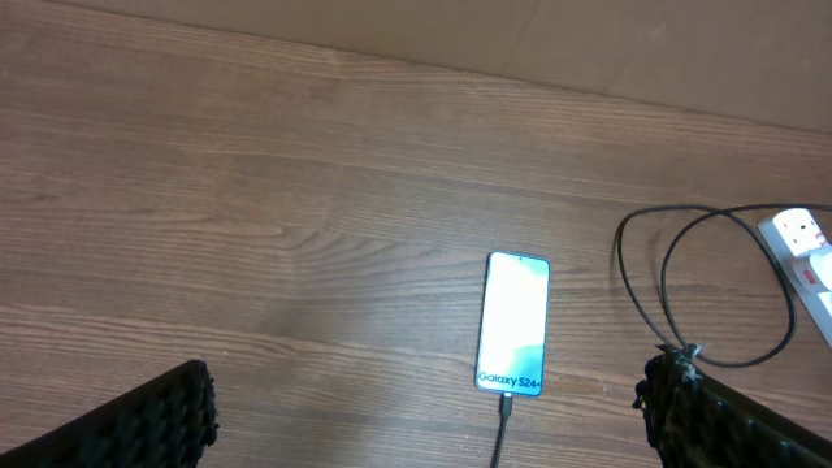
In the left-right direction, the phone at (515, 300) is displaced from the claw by 0.11 m right.
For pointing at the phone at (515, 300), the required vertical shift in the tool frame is down.
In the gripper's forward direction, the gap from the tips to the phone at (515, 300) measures 0.34 m.
